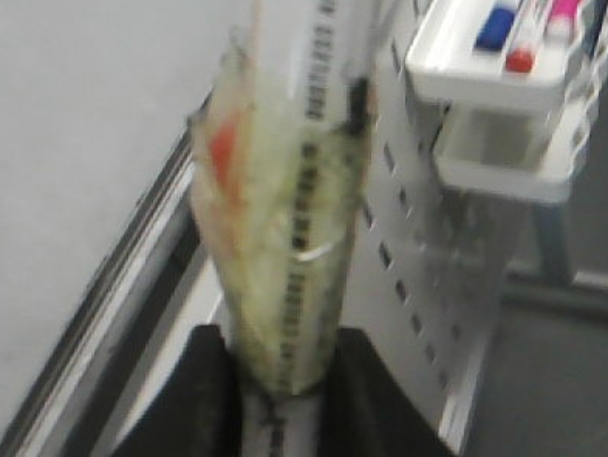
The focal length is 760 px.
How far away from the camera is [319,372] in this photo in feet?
0.36

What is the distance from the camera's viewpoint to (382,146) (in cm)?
41.9

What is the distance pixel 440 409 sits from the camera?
58.7cm

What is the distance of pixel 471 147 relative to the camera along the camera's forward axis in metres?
0.50

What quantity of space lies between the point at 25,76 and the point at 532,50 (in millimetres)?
314

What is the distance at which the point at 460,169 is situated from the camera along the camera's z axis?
49.0 cm

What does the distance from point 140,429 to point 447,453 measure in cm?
3.3

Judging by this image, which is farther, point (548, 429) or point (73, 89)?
point (548, 429)

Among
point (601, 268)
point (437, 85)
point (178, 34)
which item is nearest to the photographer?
point (178, 34)

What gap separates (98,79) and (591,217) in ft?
3.49

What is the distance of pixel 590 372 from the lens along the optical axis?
3.392ft

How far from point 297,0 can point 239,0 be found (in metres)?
0.19

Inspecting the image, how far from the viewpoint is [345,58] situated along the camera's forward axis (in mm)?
81

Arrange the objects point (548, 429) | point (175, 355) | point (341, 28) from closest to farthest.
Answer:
1. point (341, 28)
2. point (175, 355)
3. point (548, 429)

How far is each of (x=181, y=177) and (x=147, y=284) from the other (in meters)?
0.04

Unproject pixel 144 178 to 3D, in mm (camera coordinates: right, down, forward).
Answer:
(-49, -15, 235)

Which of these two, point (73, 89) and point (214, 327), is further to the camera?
point (73, 89)

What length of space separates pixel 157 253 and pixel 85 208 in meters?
0.04

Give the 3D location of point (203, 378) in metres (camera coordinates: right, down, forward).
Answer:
(-0.012, 0.018, 0.095)

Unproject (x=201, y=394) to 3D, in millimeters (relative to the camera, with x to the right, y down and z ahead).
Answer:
(-12, 19, 92)

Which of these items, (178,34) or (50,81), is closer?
(50,81)

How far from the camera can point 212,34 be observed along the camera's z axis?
0.826 feet

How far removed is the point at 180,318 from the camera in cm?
26.9
